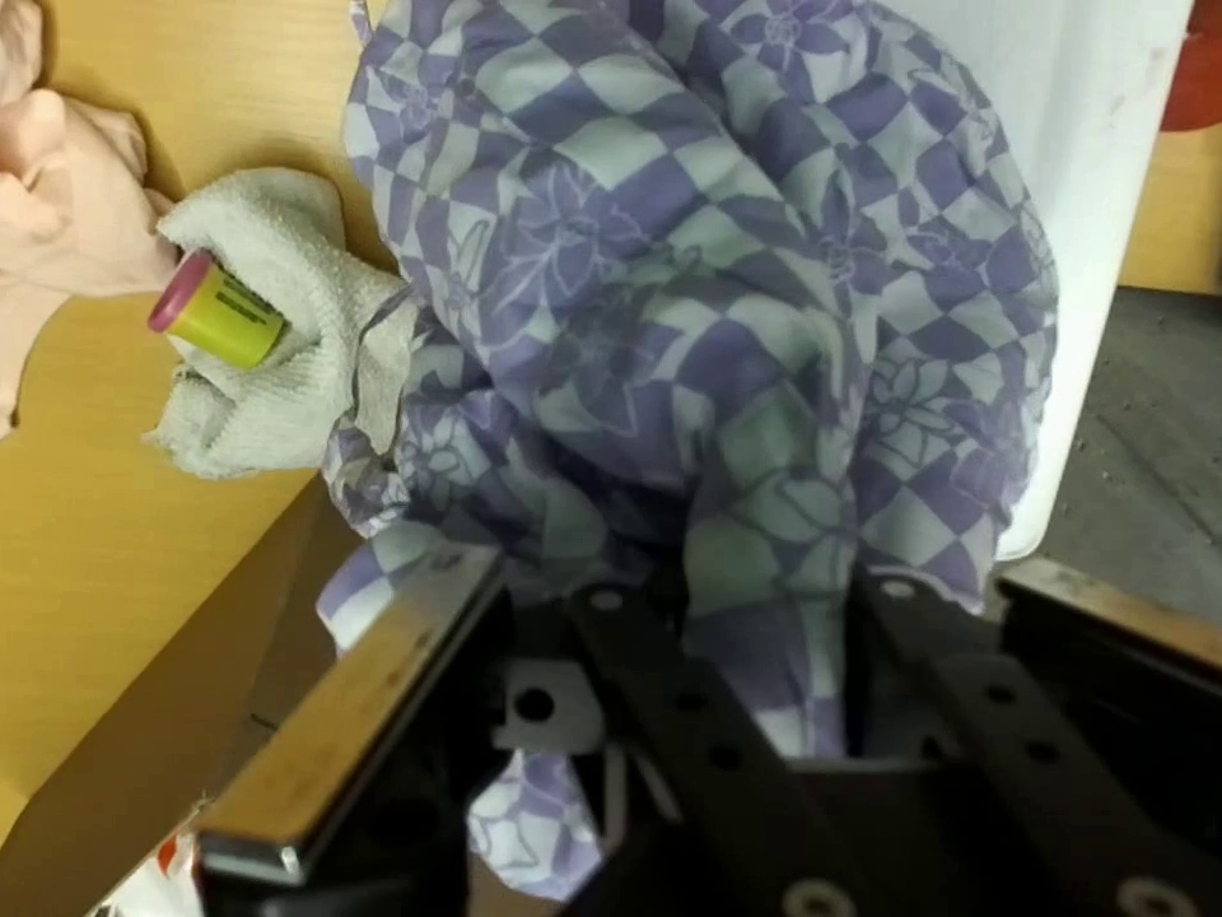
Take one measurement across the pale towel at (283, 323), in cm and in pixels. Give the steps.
Real size: about 15.9 cm
Endpoints: (276, 469), (291, 170)
Apparent size = sqrt((291 - 276)^2 + (469 - 170)^2) = 299 px
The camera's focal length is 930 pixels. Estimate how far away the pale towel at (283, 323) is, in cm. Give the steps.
Distance = focal length * real size / apparent size = 930 * 15.9 / 299 = 49.5 cm
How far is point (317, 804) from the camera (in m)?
0.084
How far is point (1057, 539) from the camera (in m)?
0.459
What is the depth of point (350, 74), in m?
0.480
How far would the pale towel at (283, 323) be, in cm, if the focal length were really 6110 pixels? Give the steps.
Distance = focal length * real size / apparent size = 6110 * 15.9 / 299 = 324.9 cm
